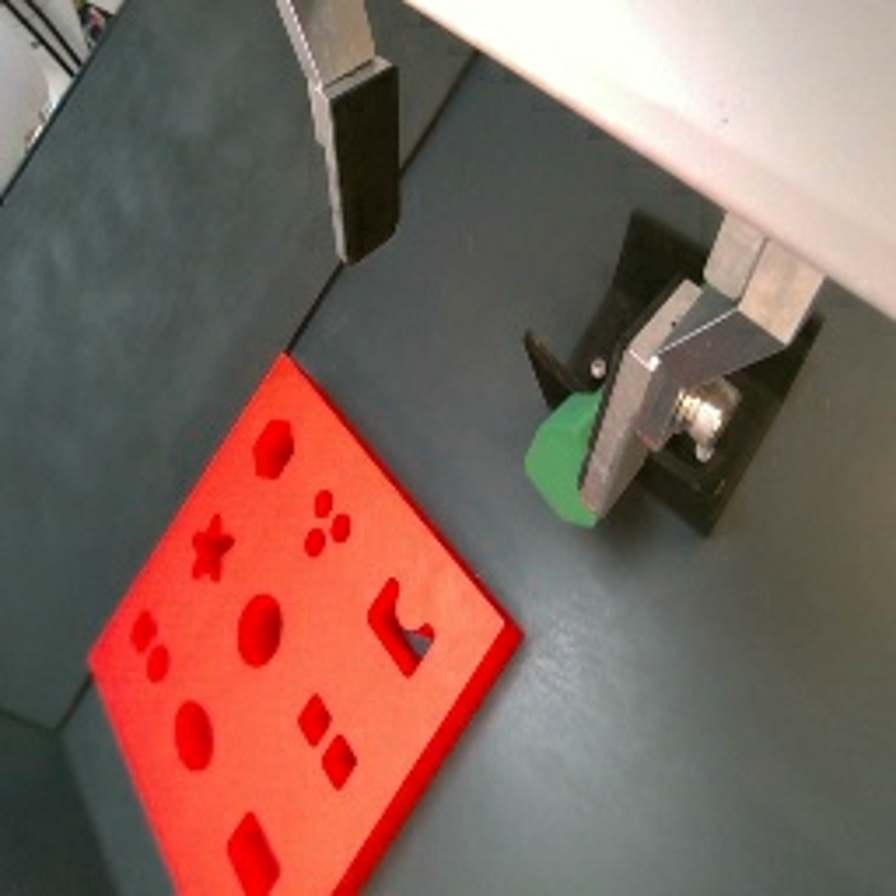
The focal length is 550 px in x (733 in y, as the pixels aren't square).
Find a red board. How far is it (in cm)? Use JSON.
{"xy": [295, 659], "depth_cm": 34.7}
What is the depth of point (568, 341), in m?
0.385
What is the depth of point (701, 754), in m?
0.297
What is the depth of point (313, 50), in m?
0.118
